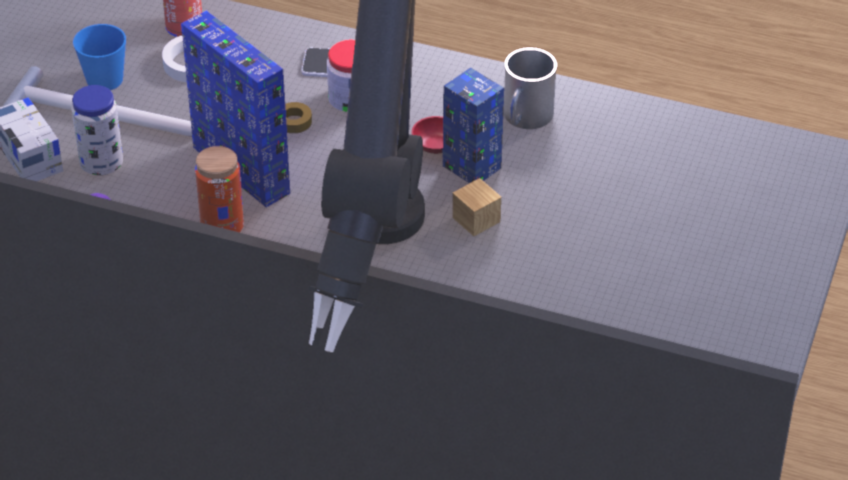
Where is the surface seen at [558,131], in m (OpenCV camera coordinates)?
(0.226, -0.183, 3.662)

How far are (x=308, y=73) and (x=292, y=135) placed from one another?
155mm

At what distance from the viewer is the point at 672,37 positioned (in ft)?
16.028

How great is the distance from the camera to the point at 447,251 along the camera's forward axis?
11.339ft

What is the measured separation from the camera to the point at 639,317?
3.353 meters

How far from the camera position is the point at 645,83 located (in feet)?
15.652

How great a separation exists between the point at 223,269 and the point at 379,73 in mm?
412

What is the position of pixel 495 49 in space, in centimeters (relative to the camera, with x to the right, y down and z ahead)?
(15.9, -42.5, 485.4)

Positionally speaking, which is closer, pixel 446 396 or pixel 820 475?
pixel 446 396

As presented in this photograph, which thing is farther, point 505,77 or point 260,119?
point 505,77

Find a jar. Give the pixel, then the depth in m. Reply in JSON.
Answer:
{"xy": [97, 130], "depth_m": 3.508}

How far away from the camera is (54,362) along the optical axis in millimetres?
3604

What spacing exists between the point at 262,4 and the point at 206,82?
1521 millimetres

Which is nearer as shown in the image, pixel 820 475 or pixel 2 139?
pixel 2 139

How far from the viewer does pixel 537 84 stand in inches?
141.68

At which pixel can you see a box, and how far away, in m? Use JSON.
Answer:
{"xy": [472, 126], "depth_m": 3.478}

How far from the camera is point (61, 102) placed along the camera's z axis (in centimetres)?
368.5

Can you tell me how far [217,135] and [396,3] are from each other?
1.686 feet

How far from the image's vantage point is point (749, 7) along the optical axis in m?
4.963
